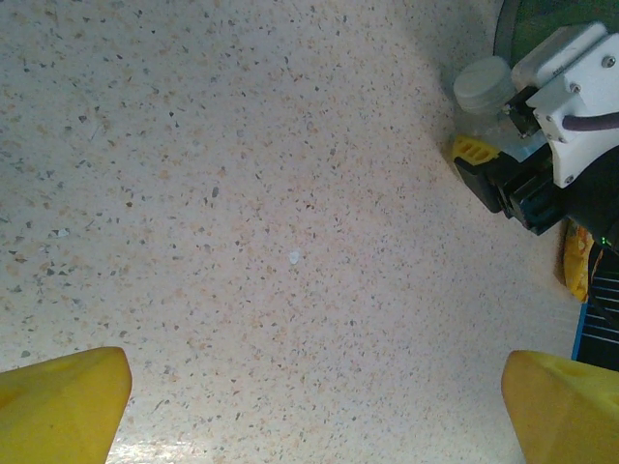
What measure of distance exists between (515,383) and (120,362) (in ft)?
0.308

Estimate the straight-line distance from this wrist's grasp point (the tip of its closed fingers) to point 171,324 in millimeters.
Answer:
110

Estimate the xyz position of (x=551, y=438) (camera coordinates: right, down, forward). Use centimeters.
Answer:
(4.9, 4.2, 7.5)

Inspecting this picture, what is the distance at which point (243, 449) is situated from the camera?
213 millimetres

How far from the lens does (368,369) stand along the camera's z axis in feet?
0.920

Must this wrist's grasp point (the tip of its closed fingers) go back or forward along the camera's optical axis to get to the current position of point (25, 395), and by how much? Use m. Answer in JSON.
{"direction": "back", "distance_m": 0.025}

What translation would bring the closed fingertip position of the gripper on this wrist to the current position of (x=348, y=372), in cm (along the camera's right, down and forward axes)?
(2.7, 6.6, 17.3)

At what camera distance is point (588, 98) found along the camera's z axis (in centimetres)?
19.6

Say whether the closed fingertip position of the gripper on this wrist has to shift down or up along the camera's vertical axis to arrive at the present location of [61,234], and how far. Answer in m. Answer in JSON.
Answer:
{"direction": "up", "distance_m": 0.033}

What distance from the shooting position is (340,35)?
0.769 ft

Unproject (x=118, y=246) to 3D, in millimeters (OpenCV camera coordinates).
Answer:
(-83, 6, 162)

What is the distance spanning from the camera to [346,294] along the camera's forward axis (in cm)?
25.8

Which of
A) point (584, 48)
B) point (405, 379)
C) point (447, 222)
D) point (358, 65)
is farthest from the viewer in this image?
point (447, 222)

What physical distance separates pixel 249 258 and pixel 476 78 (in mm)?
234

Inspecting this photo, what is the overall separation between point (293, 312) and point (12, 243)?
0.142m

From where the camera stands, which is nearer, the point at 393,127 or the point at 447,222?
the point at 393,127

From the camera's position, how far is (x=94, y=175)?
0.503 feet

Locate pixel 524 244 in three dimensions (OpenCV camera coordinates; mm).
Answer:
(263, 15, 457)

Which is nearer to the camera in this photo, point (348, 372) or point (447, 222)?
point (348, 372)

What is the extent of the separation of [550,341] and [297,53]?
56.9 cm

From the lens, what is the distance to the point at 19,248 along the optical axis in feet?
0.458

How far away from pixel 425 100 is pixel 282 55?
0.140 metres

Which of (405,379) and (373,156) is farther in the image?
(405,379)

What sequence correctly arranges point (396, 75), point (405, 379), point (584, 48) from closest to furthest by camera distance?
point (584, 48), point (396, 75), point (405, 379)

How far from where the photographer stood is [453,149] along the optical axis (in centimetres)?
31.2

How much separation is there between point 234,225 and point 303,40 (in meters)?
0.115

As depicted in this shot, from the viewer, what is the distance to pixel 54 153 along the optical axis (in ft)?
0.473
